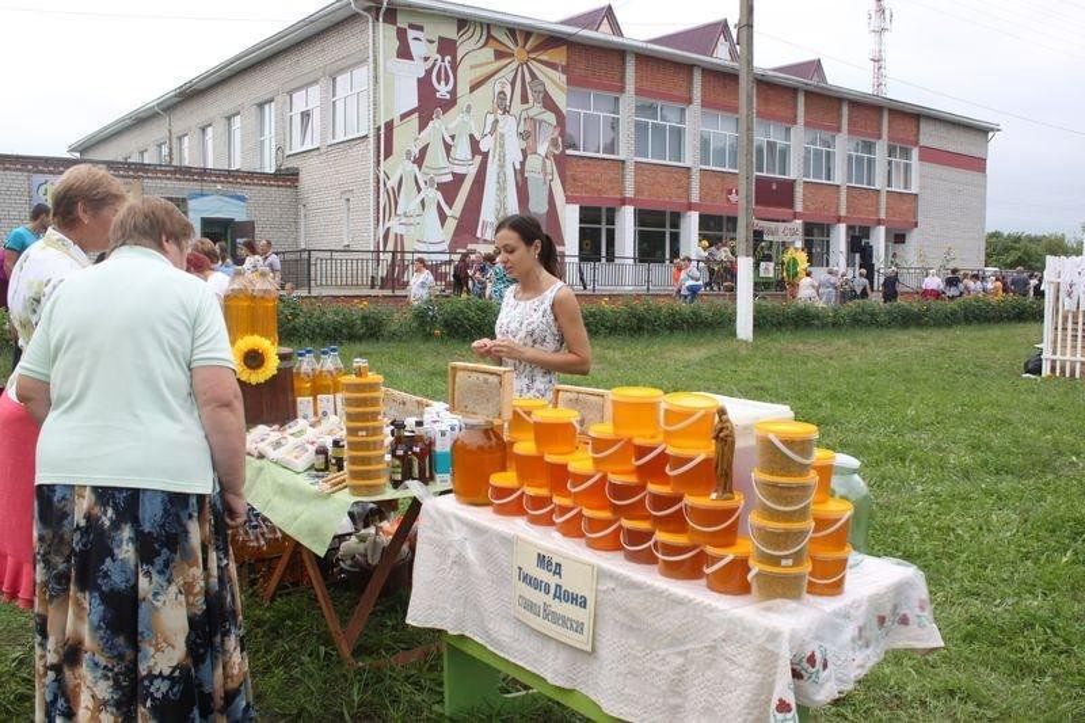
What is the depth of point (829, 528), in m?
2.244
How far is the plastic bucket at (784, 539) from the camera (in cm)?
212.5
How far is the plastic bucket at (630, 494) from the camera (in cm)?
247.7
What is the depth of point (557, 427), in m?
2.846
